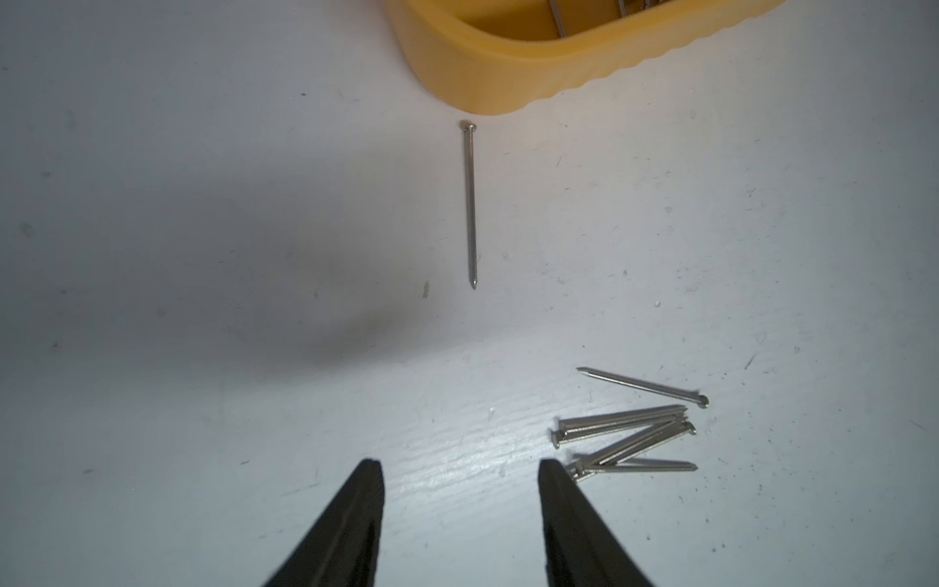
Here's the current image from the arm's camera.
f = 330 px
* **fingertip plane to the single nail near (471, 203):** 10.2 centimetres
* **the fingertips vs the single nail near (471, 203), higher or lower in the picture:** lower
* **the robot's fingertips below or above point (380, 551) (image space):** above
